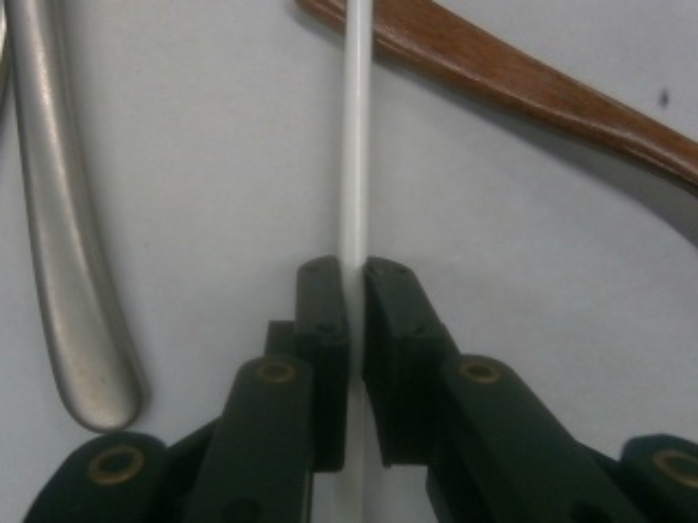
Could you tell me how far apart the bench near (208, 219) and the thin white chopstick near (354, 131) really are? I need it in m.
0.040 metres
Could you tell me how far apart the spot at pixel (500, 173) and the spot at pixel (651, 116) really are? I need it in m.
0.036 metres
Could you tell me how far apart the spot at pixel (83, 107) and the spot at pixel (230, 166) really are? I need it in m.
0.039 metres
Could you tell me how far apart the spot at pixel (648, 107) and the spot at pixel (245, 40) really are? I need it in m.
0.095 metres
